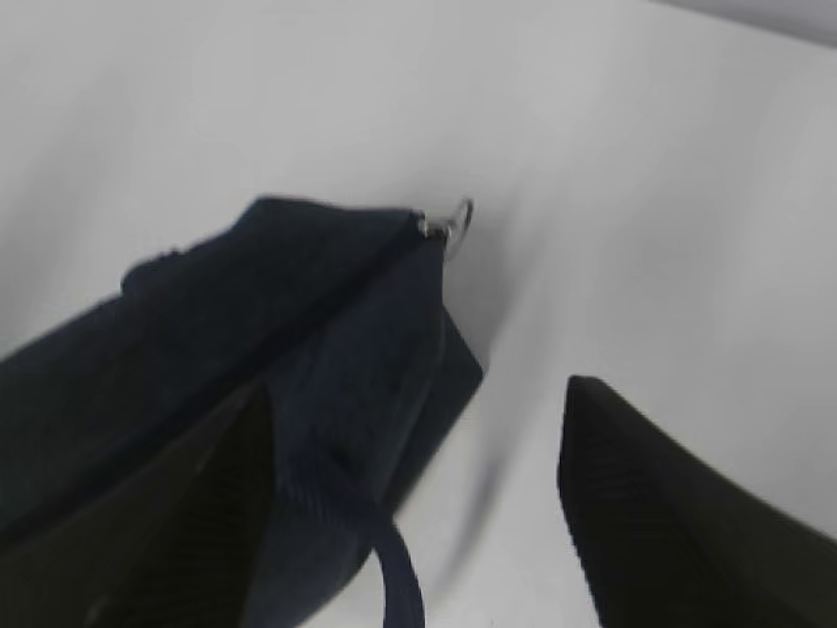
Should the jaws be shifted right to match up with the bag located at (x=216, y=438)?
Nope.

